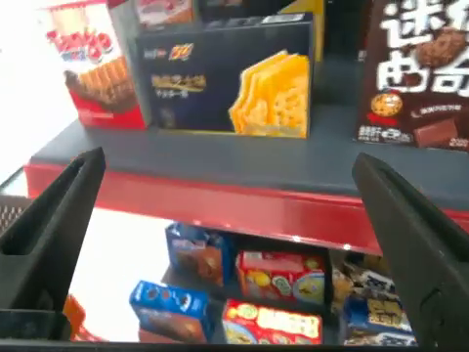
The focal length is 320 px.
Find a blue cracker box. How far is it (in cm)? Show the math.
Location: (169, 307)
Endpoints: (131, 305), (211, 320)
Apparent size = √((211 − 131)² + (320 − 305)²) = 81 px
Physical size ≈ 15.1 cm
Distance = focal length × physical size ÷ apparent size = 320 × 15.1 ÷ 81 = 59.7 cm
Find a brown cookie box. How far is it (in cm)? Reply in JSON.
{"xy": [439, 68], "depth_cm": 22.8}
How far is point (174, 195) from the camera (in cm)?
30.1
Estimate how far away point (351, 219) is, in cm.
24.4
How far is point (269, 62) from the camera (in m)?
0.27
